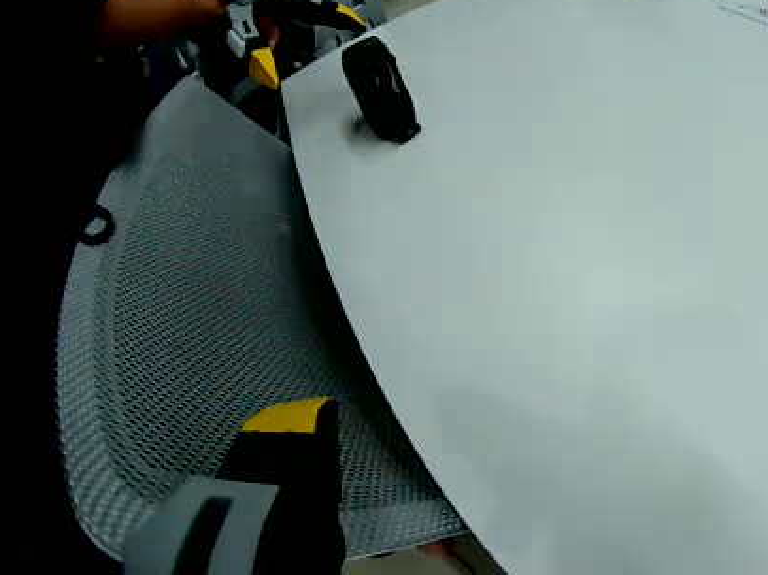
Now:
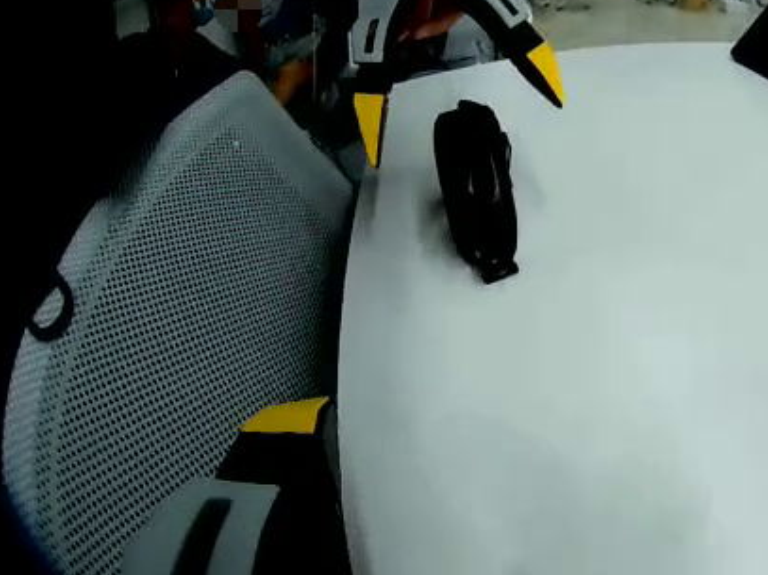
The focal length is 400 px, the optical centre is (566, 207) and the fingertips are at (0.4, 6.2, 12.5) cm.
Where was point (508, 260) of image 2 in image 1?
[413, 123]
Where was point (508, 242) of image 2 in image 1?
[410, 115]
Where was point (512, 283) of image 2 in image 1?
[421, 141]
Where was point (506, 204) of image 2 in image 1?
[404, 93]
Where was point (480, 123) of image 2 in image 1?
[373, 46]
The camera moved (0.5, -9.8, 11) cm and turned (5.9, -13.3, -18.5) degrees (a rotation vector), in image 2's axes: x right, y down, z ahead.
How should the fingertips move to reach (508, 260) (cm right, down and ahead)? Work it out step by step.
In image 1: (413, 123)
Lens distortion: too large to triangulate
Depth by eye ≈ 25.2 cm
Right of the camera = (x − centre x) × depth ÷ focal length = (508 − 566) × 25.2 ÷ 400 = -3.7 cm
Down from the camera = (y − centre y) × depth ÷ focal length = (260 − 207) × 25.2 ÷ 400 = 3.3 cm
Offset = (right, down, depth) − fingertips = (-3.7, 3.3, 25.2) − (0.4, 6.2, 12.5) = (-4.1, -2.9, 12.7) cm
Between the fingers? no
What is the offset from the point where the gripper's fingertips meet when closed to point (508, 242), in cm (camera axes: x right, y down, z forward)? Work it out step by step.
In image 1: (410, 115)
Lens distortion: too large to triangulate
Depth by eye ≈ 25.1 cm
Right of the camera = (x − centre x) × depth ÷ focal length = (508 − 566) × 25.1 ÷ 400 = -3.6 cm
Down from the camera = (y − centre y) × depth ÷ focal length = (242 − 207) × 25.1 ÷ 400 = 2.2 cm
Offset = (right, down, depth) − fingertips = (-3.6, 2.2, 25.1) − (0.4, 6.2, 12.5) = (-4.0, -4.0, 12.6) cm
Between the fingers? no
